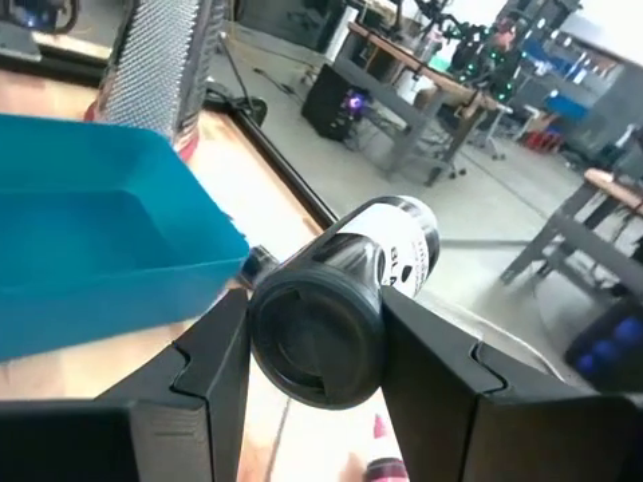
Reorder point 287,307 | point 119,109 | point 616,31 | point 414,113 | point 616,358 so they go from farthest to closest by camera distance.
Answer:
point 616,31 > point 414,113 > point 616,358 > point 119,109 > point 287,307

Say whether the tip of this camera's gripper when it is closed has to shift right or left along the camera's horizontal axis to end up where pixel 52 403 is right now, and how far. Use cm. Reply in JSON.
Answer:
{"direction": "left", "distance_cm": 2.2}

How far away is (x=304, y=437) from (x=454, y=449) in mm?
252

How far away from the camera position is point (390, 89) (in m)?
3.489

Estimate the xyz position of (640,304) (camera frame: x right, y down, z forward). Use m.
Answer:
(1.591, 0.319, 2.329)

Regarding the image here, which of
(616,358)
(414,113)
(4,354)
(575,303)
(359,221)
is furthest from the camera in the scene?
(414,113)

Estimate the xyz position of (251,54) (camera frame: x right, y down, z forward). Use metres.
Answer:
(-0.749, -1.977, 4.550)

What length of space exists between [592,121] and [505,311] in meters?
3.301

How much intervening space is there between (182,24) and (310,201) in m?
0.254

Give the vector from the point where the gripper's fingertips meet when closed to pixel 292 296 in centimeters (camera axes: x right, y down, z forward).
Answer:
(-0.6, -0.6, -1.6)

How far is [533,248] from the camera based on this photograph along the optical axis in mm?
2850

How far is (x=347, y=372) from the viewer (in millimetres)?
95

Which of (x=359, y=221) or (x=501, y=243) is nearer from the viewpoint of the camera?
(x=359, y=221)

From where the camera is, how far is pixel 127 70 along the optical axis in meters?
0.411

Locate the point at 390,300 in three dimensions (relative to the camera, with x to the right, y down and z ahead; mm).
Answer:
(15, 13, 98)

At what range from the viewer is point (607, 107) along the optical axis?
4711 millimetres

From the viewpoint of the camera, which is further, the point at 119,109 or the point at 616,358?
the point at 616,358

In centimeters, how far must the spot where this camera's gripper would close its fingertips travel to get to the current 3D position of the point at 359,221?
2.8

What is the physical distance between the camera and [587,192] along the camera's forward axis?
263.8 centimetres

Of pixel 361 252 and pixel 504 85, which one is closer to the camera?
pixel 361 252

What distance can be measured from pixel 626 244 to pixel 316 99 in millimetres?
2355

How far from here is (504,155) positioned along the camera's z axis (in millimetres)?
5137

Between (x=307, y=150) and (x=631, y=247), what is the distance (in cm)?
213.4

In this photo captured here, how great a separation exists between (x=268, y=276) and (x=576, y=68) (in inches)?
222.63

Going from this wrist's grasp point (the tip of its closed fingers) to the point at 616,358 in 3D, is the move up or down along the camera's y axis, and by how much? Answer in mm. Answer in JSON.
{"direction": "down", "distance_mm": 564}

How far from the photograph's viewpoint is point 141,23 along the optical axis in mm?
391

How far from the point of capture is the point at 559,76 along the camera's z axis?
4849 millimetres
